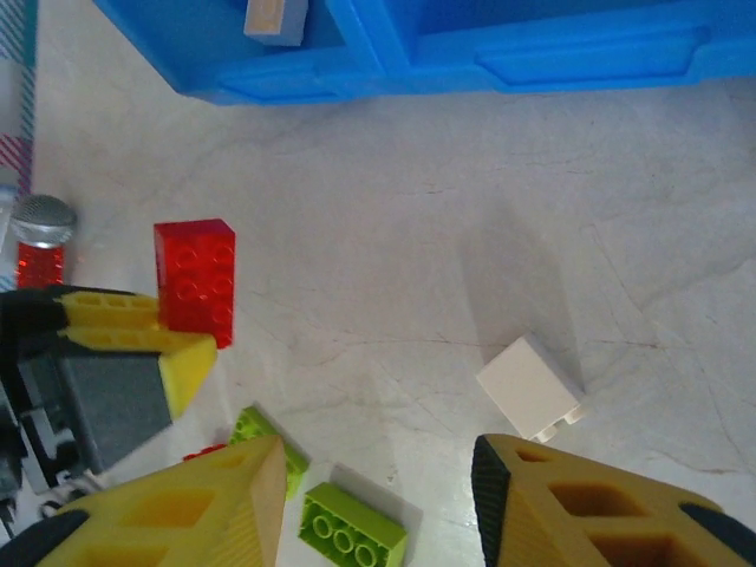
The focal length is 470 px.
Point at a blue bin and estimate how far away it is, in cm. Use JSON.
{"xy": [366, 47], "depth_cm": 18.8}
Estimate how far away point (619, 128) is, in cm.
19.9
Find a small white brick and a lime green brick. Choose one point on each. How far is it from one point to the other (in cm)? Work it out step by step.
Small white brick: at (526, 383), depth ≈ 21.1 cm
Lime green brick: at (356, 536), depth ≈ 26.6 cm
Difference across the image ≈ 12.8 cm
Depth difference = 26.6 − 21.1 = 5.5 cm
Total distance = √(difference across the image² + depth difference²) = √(12.8² + 5.5²) = 13.9 cm
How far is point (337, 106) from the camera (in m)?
0.28
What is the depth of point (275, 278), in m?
0.32
